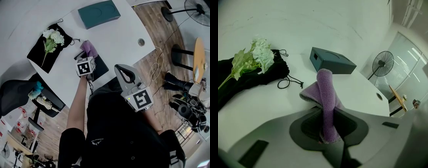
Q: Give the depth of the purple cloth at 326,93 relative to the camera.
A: roughly 9.9 centimeters
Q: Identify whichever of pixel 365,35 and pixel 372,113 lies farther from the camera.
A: pixel 365,35
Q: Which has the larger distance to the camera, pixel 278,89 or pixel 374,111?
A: pixel 374,111
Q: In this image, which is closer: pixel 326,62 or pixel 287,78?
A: pixel 287,78
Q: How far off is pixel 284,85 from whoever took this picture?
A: roughly 15.0 centimeters
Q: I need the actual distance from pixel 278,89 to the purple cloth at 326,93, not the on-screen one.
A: roughly 12.8 centimeters
